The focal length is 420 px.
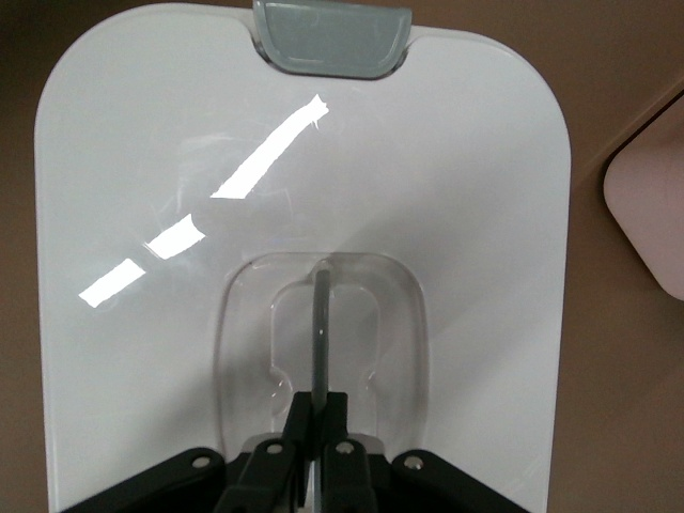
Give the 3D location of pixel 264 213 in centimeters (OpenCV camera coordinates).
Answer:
(-3.4, -2.0, 17.5)

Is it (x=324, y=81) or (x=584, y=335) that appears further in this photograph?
(x=584, y=335)

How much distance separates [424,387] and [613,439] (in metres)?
0.420

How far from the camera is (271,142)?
16.9 cm

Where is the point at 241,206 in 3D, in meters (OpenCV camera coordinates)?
(-0.044, -0.023, 0.173)

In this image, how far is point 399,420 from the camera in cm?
19.7

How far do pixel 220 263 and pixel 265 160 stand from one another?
48 mm

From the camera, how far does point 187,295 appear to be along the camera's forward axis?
17.6 centimetres

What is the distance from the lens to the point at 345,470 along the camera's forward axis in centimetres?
10.5

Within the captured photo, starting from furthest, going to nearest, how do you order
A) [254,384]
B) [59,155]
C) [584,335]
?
[584,335] > [254,384] > [59,155]

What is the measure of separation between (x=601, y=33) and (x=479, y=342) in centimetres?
37.5

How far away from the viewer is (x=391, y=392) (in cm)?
19.8

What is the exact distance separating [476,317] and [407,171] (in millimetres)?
74

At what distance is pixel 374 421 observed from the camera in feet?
0.652

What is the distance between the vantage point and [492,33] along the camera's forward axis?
38.1 cm

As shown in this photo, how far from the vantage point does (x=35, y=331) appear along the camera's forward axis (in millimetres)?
364

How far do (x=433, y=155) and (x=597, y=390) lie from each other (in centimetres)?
42.2

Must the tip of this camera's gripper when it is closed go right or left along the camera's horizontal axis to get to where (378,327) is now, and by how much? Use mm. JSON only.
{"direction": "right", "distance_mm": 26}

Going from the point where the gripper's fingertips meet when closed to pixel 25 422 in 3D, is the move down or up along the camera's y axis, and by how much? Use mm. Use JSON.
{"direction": "down", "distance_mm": 85}

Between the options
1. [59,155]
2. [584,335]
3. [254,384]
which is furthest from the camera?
[584,335]

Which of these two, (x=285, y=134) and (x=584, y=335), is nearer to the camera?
(x=285, y=134)

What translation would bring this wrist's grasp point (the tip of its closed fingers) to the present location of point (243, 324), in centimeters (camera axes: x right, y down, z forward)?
(-3.6, -3.4, 2.2)

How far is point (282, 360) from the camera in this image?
0.194 meters

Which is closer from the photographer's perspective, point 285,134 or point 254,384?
point 285,134

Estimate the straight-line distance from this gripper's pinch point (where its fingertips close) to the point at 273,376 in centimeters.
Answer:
3.9

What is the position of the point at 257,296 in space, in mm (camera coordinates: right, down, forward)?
(-40, 16, 187)
